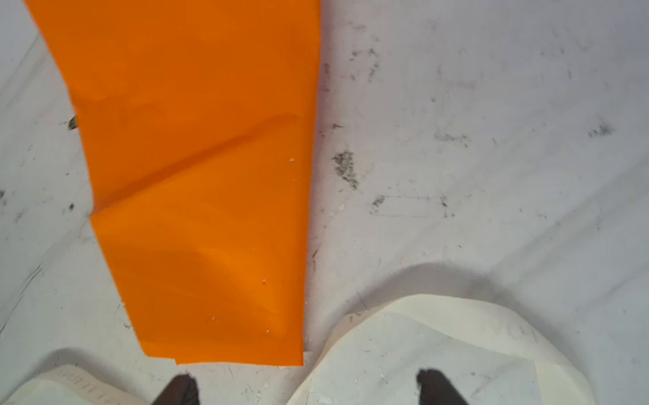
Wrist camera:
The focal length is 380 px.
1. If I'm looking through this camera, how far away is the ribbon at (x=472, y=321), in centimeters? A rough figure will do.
25 cm
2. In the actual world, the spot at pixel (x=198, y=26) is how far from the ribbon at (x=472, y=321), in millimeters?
259 mm
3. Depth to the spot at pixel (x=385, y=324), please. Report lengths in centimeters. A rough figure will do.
26 cm
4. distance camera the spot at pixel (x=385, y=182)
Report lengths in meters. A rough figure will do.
0.26 m
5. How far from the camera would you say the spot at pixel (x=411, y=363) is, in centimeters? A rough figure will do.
25 cm
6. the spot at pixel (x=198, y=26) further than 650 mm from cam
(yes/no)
no
